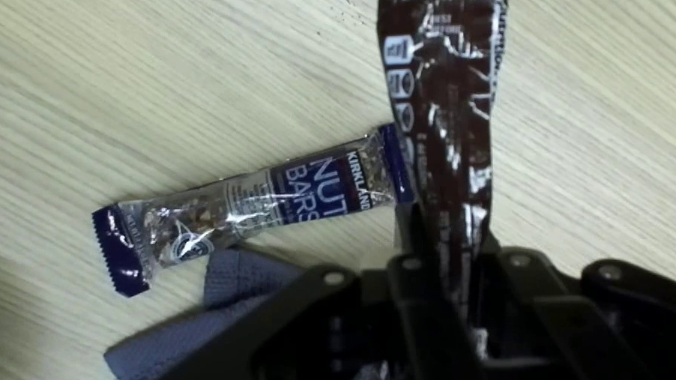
- the spot at column 103, row 350 depth value: 29.5 centimetres
- camera depth of the spot at column 11, row 11: 26.3 centimetres
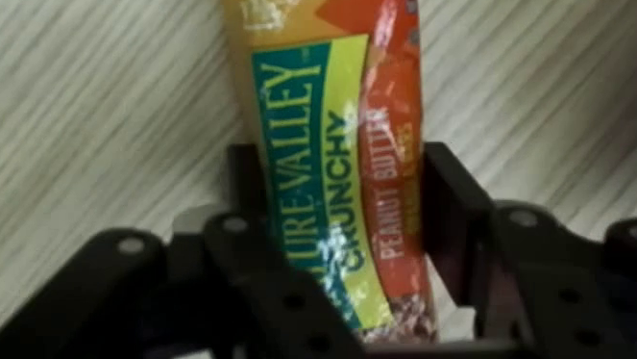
- the spot at column 225, row 46 depth value: 16.7 centimetres
- camera depth of the spot at column 569, row 54: 19.1 centimetres
